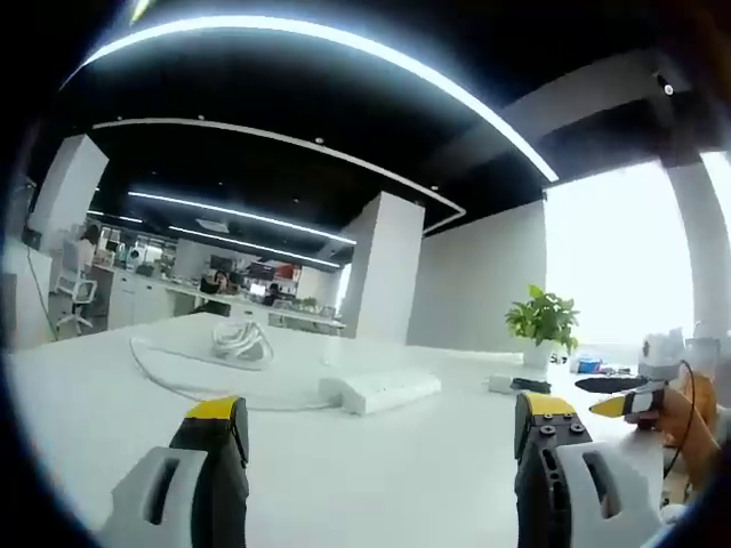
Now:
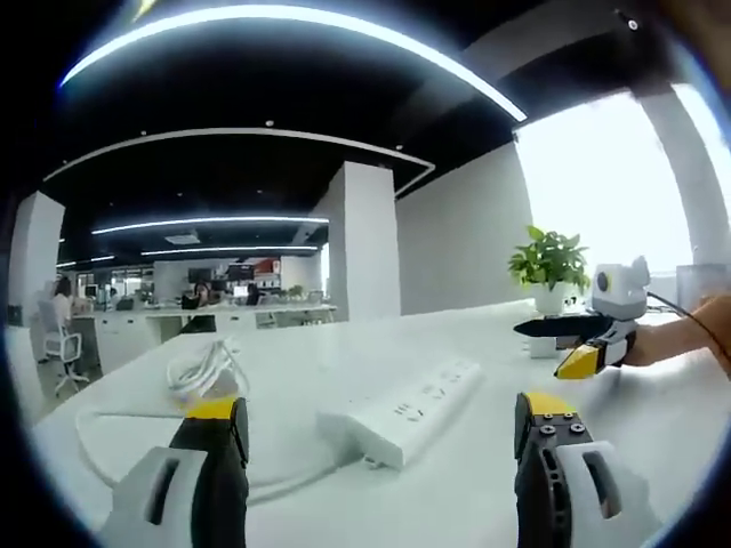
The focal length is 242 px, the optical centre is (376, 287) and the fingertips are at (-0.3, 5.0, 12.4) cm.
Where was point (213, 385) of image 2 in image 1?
[246, 350]
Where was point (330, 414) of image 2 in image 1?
[330, 379]
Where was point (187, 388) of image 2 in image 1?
[228, 346]
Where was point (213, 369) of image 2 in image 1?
[248, 339]
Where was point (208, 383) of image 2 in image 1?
[244, 347]
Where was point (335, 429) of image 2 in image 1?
[330, 389]
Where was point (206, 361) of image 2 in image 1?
[243, 332]
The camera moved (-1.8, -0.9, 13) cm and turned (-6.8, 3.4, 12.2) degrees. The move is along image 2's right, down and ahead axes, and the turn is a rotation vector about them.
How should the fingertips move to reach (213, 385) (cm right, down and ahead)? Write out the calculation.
In image 1: (246, 350)
Lens distortion: too large to triangulate
Depth by eye: about 21.4 cm
Right of the camera: about -18.8 cm
Down from the camera: about 11.2 cm
Offset = (right, down, depth) - fingertips = (-18.8, 11.2, 21.4) - (-0.3, 5.0, 12.4) = (-18.5, 6.2, 9.0) cm
If I closed now, would that point be between the fingertips? no
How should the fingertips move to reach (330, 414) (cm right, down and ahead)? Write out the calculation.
In image 1: (330, 379)
Lens distortion: too large to triangulate
Depth by eye: about 18.2 cm
Right of the camera: about -3.9 cm
Down from the camera: about 10.7 cm
Offset = (right, down, depth) - fingertips = (-3.9, 10.7, 18.2) - (-0.3, 5.0, 12.4) = (-3.6, 5.7, 5.8) cm
If I closed now, would that point be between the fingertips? no
